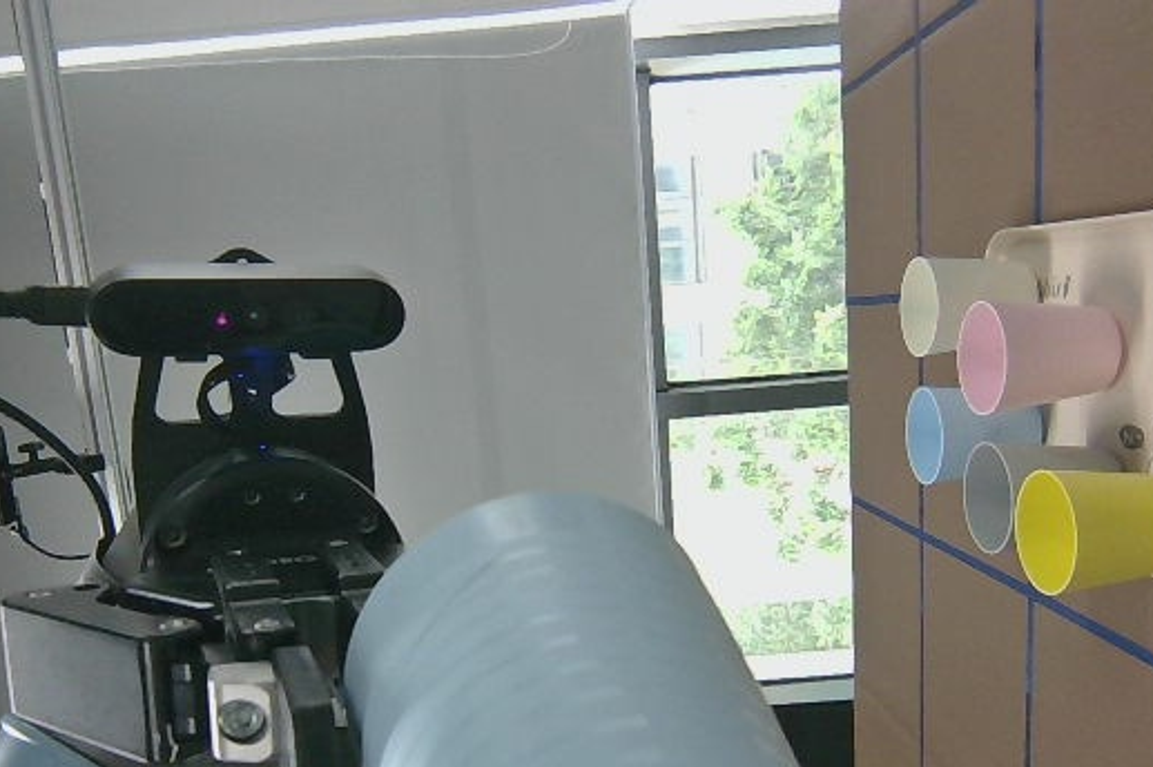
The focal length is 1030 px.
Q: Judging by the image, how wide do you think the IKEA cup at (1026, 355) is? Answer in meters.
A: About 0.065 meters.
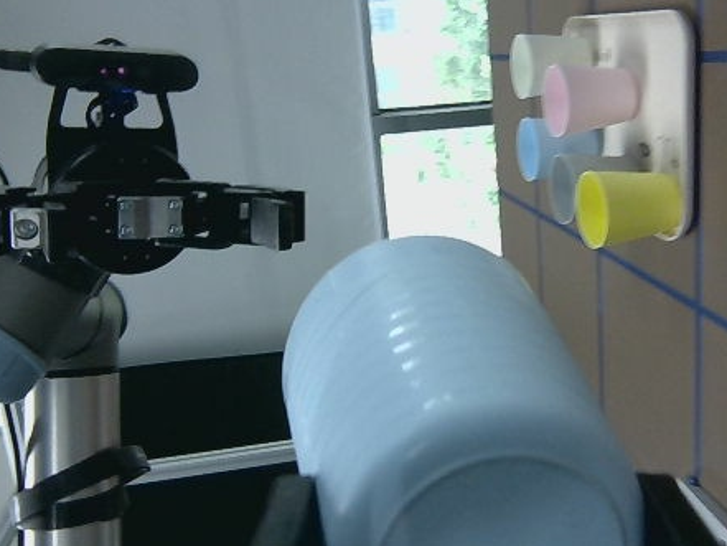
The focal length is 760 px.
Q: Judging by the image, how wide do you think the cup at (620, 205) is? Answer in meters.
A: About 0.066 meters.
